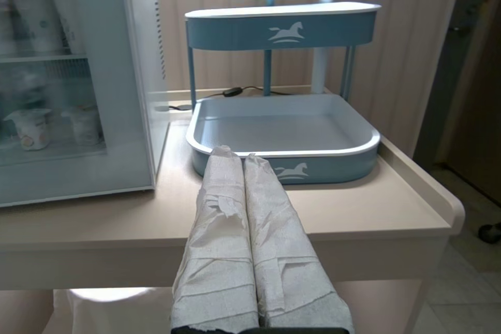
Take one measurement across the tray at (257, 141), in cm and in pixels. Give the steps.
Actual size ~ 32.7 cm
Opposite edges: (189, 144), (380, 136)
Size in the image = sqrt((380 - 189)**2 + (144 - 136)**2) = 191 px
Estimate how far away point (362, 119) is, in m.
0.66
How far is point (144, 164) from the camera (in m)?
0.52
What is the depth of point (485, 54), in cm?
201.6
